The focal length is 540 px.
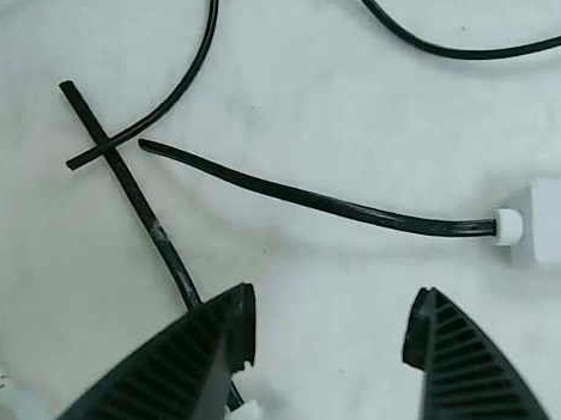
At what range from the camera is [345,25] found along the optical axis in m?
0.20

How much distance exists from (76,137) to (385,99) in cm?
11.4

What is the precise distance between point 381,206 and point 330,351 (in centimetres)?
5.4

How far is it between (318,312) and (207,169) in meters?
0.06

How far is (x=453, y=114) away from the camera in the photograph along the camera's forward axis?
0.636 ft

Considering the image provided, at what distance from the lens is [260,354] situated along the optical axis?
0.18 m

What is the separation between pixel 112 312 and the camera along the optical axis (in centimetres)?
19.0

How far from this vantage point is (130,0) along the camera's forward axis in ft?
0.70

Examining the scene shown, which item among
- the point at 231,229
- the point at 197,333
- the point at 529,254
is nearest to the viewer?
the point at 197,333

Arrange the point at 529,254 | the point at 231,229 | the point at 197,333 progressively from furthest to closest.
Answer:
1. the point at 231,229
2. the point at 529,254
3. the point at 197,333

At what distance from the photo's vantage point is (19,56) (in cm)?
21.2

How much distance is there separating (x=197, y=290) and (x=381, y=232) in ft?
0.22

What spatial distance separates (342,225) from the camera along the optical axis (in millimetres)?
189

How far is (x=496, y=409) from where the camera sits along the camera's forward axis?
0.289 ft

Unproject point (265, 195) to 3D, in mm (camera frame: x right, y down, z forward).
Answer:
(-5, -5, 193)

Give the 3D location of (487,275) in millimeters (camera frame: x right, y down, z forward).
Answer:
(70, 22, 182)

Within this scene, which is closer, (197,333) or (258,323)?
(197,333)

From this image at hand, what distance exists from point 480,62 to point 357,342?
10.9 cm

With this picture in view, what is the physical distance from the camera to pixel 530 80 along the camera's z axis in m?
0.19

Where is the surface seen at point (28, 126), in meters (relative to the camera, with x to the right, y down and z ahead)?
(-0.094, -0.031, 0.206)

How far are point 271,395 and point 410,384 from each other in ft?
0.15

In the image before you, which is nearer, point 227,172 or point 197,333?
point 197,333
